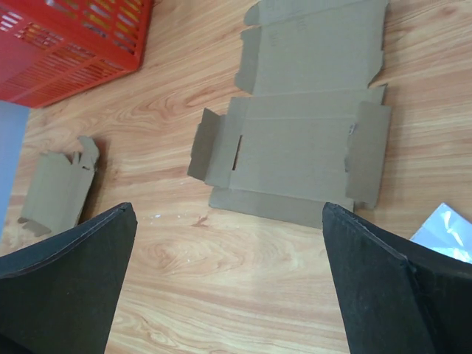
For the thin cardboard at 315,51 versus the small white plastic bag at 447,234 in the camera frame, the vertical direction is up.
Which way the thin cardboard at 315,51 moves to reach the small white plastic bag at 447,234, left or right in the image: right.
